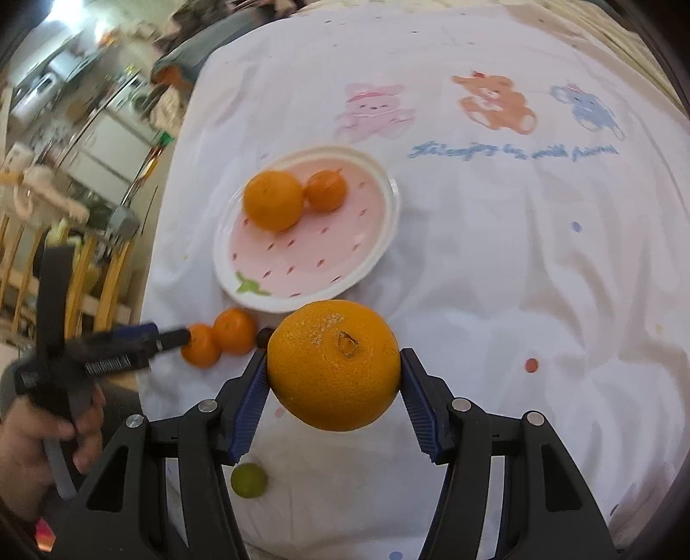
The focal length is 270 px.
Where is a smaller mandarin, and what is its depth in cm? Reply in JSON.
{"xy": [326, 191], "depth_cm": 24.1}
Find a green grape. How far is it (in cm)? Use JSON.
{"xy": [249, 480], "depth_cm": 16.2}
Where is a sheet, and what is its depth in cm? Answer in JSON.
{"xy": [496, 259], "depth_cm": 18.3}
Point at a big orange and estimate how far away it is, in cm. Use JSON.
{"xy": [273, 199], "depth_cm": 23.3}
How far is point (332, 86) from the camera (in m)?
0.34
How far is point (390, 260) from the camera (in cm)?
22.1
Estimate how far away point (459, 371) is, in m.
0.17
